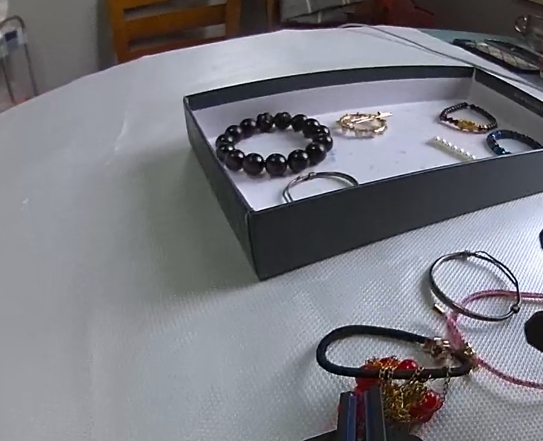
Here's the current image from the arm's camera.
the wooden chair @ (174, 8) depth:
113.1 cm.
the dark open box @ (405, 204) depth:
19.5 cm.
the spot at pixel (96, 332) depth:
17.5 cm.
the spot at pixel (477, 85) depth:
36.3 cm.
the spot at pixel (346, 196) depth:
17.6 cm.
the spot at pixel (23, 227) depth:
25.5 cm.
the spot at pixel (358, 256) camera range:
19.9 cm.
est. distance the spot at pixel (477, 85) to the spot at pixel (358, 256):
28.5 cm.
